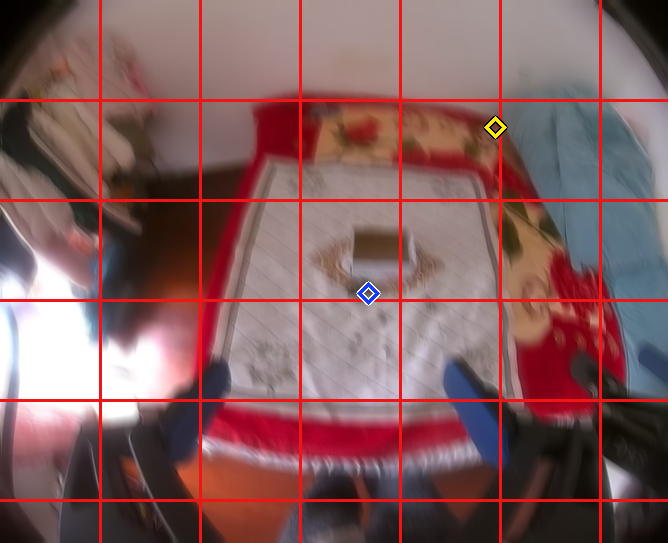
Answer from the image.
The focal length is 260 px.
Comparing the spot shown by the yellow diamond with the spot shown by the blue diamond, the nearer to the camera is the spot shown by the blue diamond.
